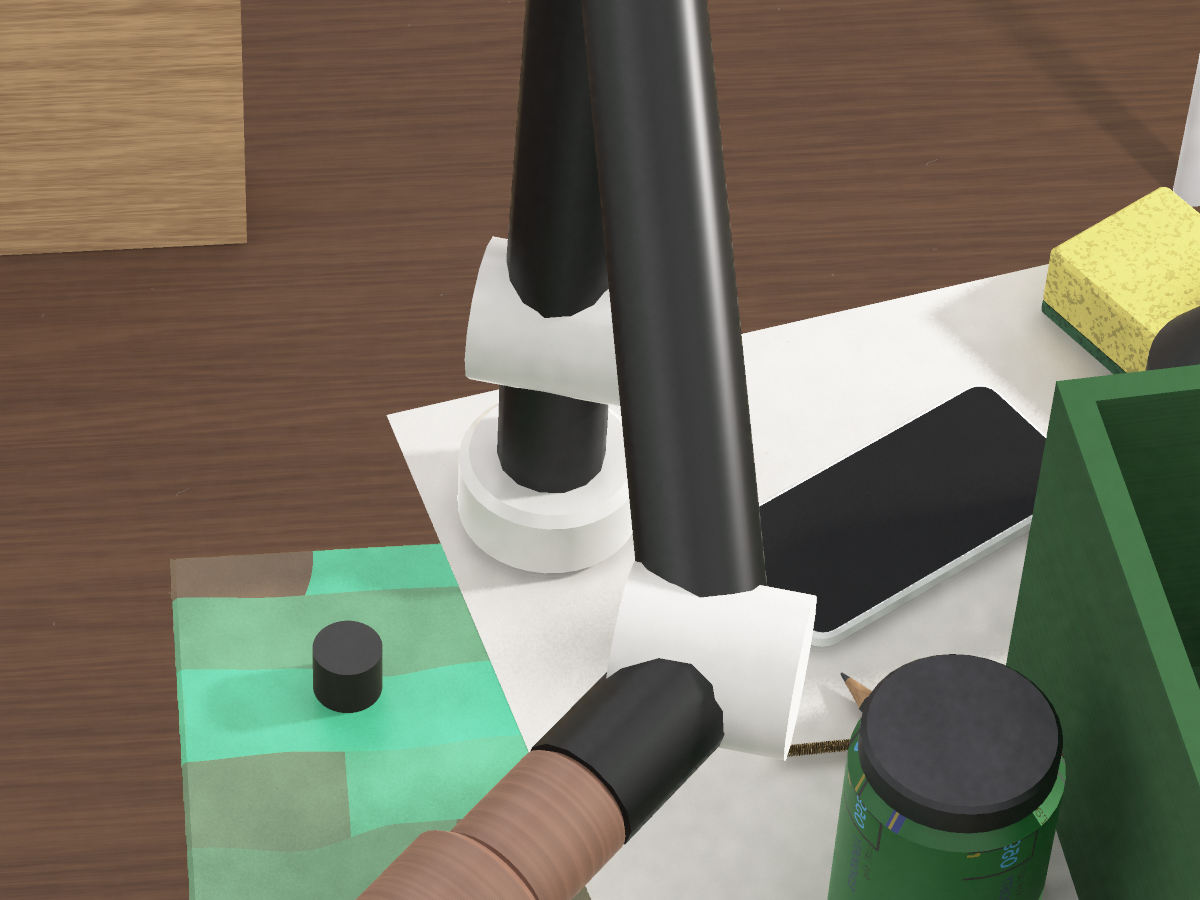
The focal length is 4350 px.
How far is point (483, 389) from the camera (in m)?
3.05
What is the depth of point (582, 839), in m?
1.38
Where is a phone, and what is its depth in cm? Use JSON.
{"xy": [904, 511], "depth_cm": 176.7}
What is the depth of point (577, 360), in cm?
166.2
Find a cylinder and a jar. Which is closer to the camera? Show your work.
Cylinder: at (347, 666), depth ~ 168.2 cm
Jar: at (950, 786), depth ~ 152.4 cm
Compare the depths: 152.4 < 168.2
Closer: jar
